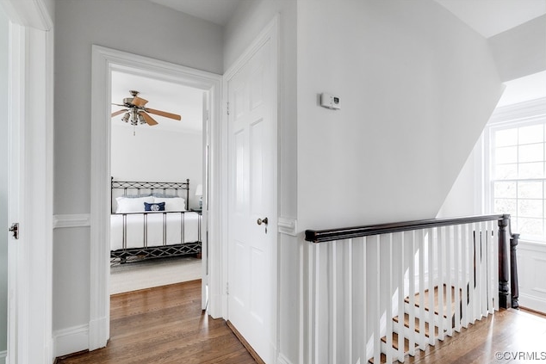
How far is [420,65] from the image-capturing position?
2107 mm

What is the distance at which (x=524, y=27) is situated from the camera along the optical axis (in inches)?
97.4

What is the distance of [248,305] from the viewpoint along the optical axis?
2.01m

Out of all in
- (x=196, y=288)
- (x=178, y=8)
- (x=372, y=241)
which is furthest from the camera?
(x=196, y=288)

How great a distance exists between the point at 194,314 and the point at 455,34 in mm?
3444

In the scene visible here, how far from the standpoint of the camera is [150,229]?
3965 millimetres

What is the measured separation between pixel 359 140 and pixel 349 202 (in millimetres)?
412

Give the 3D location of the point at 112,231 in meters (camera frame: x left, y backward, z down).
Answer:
(2.25, -3.74, 0.69)

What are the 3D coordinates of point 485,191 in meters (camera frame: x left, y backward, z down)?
(-3.06, -3.84, 0.14)

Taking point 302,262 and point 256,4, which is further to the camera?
point 256,4

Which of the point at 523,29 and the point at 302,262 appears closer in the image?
the point at 302,262

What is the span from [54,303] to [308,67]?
2251 mm

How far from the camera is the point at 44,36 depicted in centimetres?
160

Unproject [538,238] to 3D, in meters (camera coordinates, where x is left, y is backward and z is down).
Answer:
(-3.38, -3.39, 0.72)

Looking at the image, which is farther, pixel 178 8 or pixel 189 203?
pixel 189 203

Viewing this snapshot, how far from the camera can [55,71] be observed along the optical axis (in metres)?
1.81

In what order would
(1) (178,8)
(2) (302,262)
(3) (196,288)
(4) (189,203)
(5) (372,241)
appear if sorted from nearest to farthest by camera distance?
(2) (302,262)
(5) (372,241)
(1) (178,8)
(3) (196,288)
(4) (189,203)

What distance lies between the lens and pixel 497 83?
108 inches

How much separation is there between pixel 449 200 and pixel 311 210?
3.40 m

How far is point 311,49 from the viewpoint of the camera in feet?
5.04

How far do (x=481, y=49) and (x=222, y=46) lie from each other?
2.52 metres

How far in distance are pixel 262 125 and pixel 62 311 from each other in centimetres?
187

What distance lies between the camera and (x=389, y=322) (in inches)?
66.6
